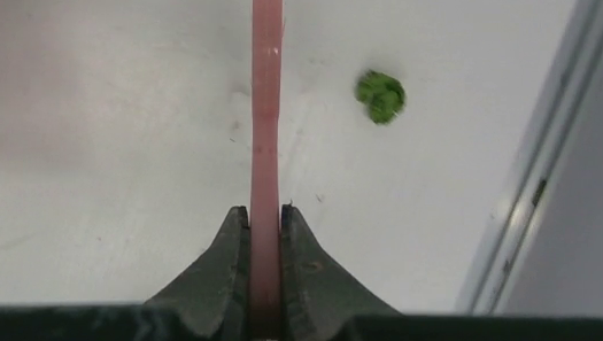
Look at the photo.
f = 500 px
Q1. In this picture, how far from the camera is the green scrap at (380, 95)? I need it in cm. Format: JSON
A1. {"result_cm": 36.8}

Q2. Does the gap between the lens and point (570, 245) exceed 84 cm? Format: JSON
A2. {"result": false}

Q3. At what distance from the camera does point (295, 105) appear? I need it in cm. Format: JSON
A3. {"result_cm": 37.6}

